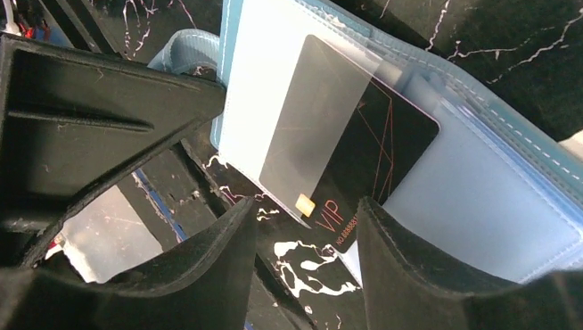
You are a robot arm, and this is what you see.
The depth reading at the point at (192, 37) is 18.2 cm.
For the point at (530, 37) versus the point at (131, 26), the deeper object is the point at (131, 26).
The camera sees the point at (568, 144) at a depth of 10.5 cm.
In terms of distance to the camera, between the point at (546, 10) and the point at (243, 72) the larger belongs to the point at (243, 72).
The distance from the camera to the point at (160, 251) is 37.5 cm.
